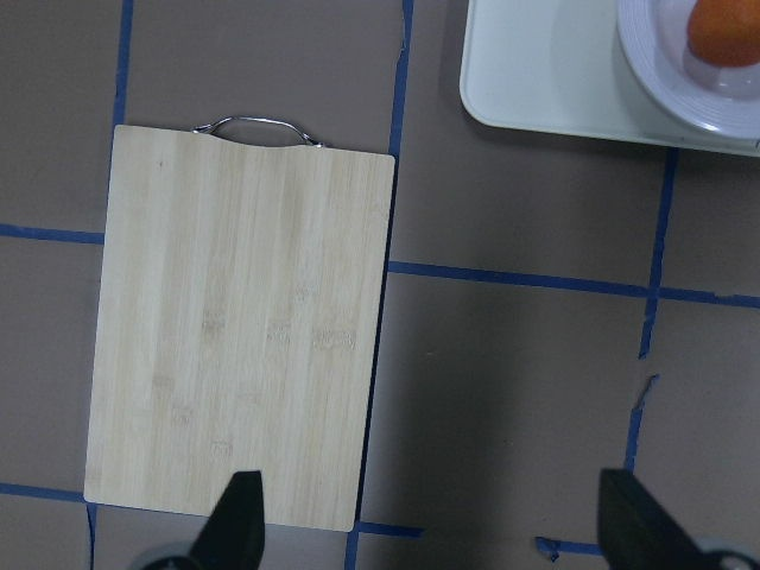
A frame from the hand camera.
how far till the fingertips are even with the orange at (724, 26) 280 millimeters
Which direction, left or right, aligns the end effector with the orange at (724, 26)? Right
